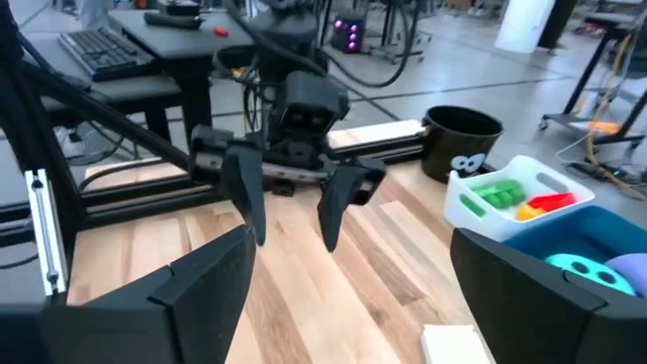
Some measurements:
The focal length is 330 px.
Q1. How far does the surface at (216, 344) lie from the point of view of this shot?
A1. 0.078 m.

Q2. delta depth the surface at (41, 218) vs the surface at (214, 276)?
A2. 0.322 m.

Q3. what depth is the surface at (488, 142) at
A3. 0.592 m.

Q4. Which is farther out, the surface at (40, 131) or the surface at (550, 19)?
A4. The surface at (550, 19).

Q5. How far does the camera sit from the surface at (421, 249)?
A5. 0.498 m.

